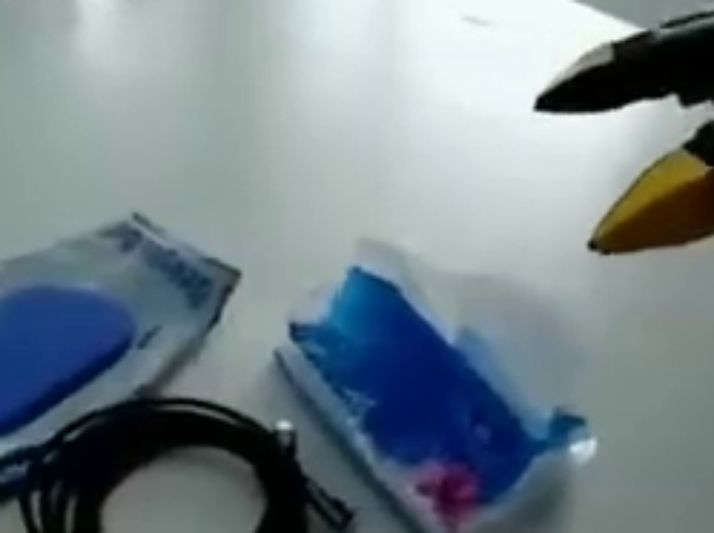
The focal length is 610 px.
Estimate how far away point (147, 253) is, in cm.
33.3
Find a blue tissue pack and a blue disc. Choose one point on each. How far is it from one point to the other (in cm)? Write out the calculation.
Blue tissue pack: pixel (431, 371), depth ≈ 28.1 cm
Blue disc: pixel (35, 342), depth ≈ 27.4 cm
Offset across the image ≈ 19.6 cm
Depth offset = 28.1 - 27.4 = 0.7 cm
Distance = √(offset across the image² + depth offset²) = √(19.6² + 0.7²) = 19.6 cm
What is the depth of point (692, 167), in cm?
17.9
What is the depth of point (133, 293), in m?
0.313
